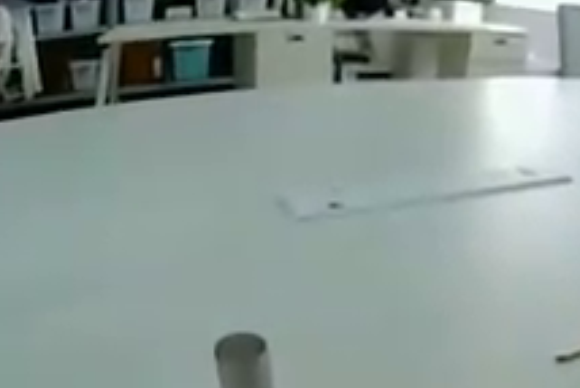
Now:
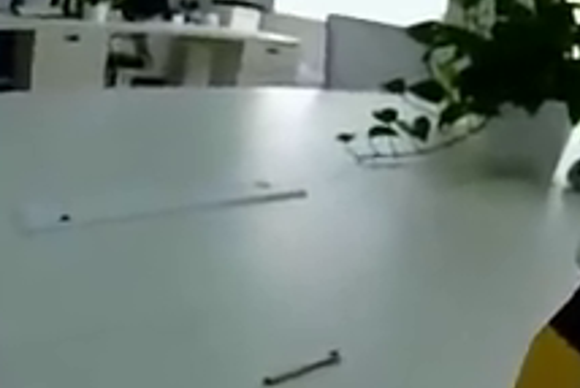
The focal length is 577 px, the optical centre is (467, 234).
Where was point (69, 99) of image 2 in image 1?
[306, 94]
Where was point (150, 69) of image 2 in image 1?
[375, 63]
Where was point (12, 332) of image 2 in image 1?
[294, 310]
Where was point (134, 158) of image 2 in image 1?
[392, 148]
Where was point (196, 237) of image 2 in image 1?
[470, 221]
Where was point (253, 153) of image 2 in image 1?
[510, 141]
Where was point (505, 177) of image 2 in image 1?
out of view
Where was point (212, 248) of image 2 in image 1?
[488, 232]
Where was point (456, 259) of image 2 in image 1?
out of view
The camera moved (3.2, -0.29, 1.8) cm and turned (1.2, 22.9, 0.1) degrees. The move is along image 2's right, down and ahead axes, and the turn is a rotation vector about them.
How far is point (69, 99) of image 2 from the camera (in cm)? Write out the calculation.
In image 1: (306, 94)
Lens distortion: too large to triangulate
Depth by eye ≈ 75.3 cm
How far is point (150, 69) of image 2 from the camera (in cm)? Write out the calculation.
In image 1: (375, 63)
Lens distortion: too large to triangulate
Depth by eye ≈ 380.1 cm
